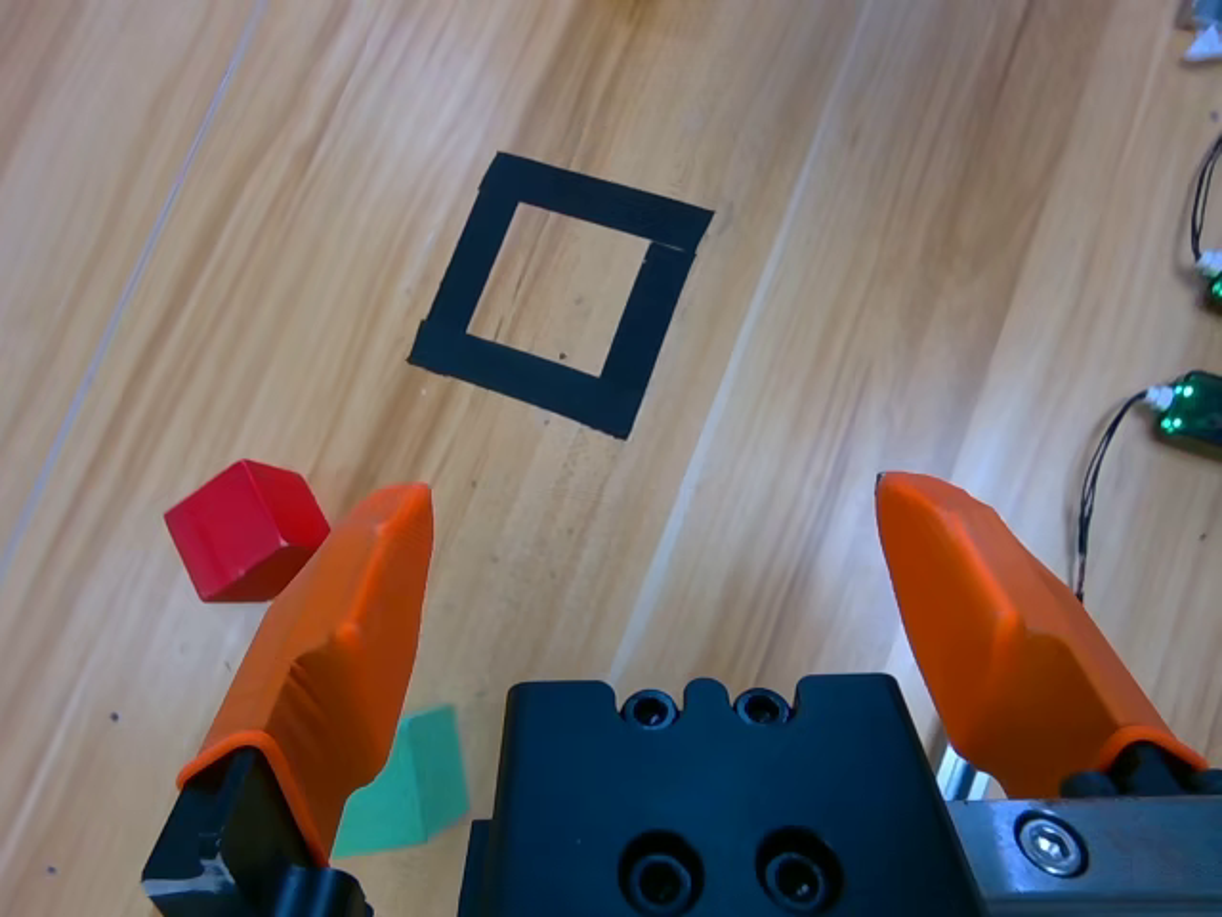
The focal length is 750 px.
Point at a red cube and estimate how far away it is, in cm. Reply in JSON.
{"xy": [245, 530], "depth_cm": 28.0}
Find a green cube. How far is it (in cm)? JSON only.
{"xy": [411, 784], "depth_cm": 25.1}
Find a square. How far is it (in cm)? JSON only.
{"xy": [520, 375], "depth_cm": 31.2}
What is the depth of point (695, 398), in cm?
29.6
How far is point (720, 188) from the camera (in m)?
0.309
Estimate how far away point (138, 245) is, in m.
0.362
